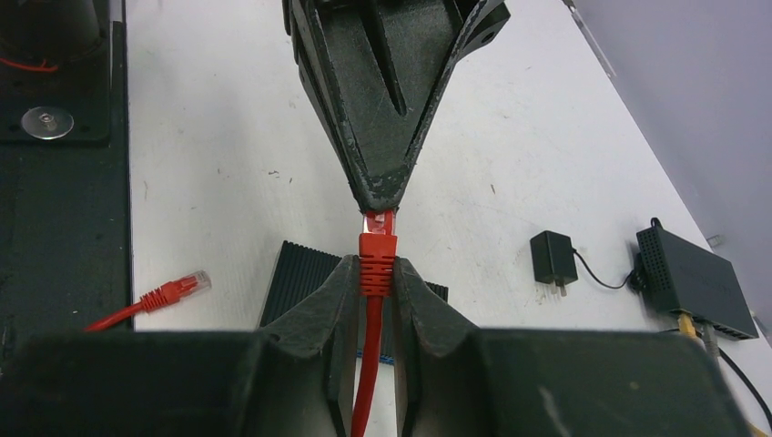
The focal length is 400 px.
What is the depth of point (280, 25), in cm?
43.1
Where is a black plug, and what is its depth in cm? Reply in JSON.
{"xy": [551, 246], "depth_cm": 39.8}
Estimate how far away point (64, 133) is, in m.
0.29
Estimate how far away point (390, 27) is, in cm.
14.2
